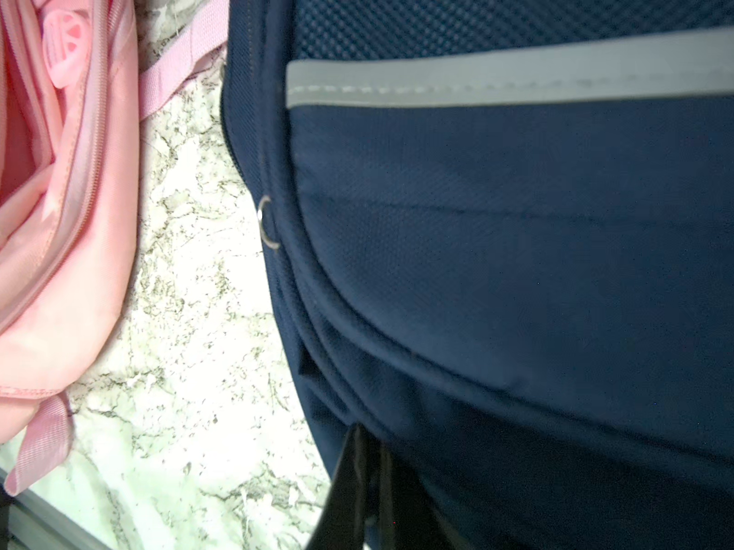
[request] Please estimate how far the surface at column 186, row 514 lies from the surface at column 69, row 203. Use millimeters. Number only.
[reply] 173
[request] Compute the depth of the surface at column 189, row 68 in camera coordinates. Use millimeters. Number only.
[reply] 167
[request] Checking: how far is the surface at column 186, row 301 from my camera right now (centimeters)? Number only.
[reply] 17.7
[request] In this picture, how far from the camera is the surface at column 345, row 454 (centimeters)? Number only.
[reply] 7.9
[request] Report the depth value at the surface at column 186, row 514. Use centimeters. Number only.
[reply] 18.1
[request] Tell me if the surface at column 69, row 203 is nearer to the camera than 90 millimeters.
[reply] No
